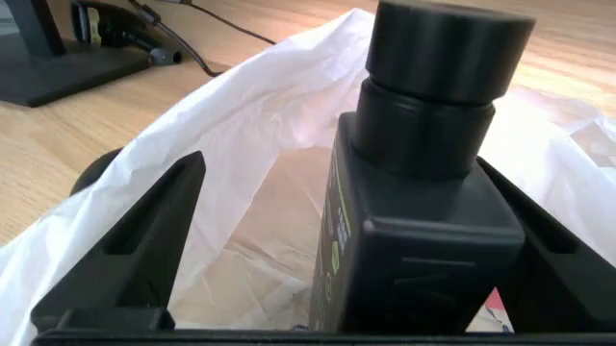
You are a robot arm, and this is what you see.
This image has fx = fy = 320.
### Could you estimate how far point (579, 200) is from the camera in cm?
Approx. 16.5 cm

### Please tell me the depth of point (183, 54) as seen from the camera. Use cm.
Approx. 46.5 cm

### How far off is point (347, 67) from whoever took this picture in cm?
Approx. 16.4 cm

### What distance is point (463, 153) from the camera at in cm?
Approx. 6.9 cm

